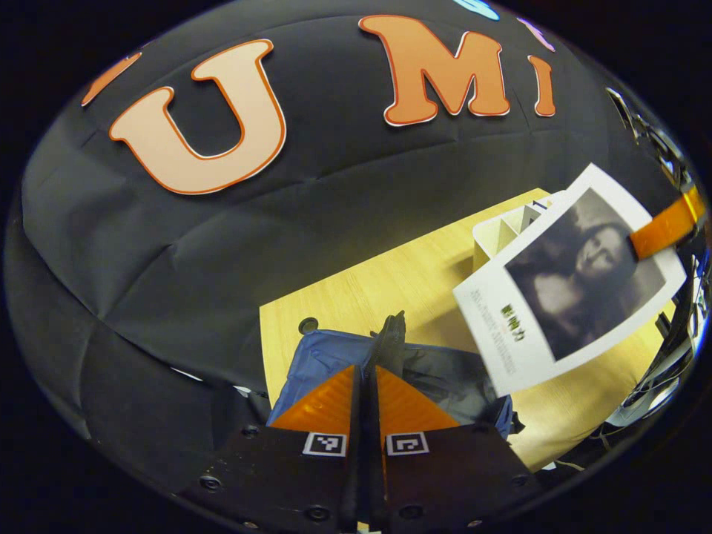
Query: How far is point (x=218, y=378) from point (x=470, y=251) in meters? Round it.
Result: Around 0.91 m, point to point.
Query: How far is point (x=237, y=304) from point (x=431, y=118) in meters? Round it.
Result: Around 0.71 m, point to point.
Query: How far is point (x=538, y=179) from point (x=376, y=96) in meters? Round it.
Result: Around 0.75 m, point to point.
